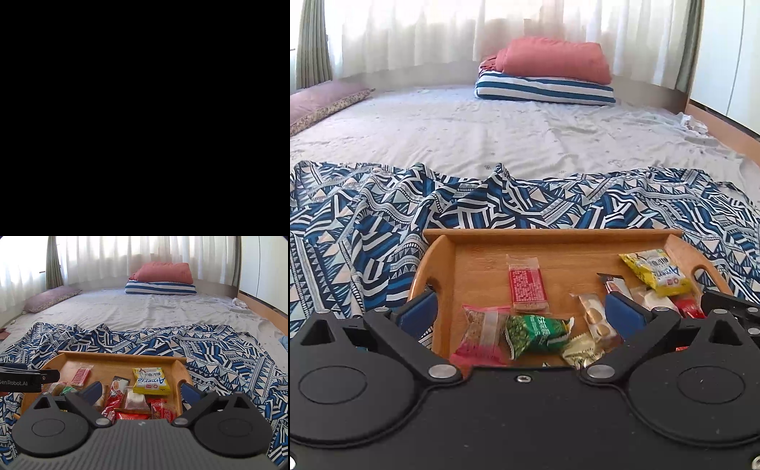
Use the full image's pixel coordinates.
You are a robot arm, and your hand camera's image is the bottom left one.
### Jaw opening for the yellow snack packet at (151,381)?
0.065m

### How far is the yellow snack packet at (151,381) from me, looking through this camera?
0.268m

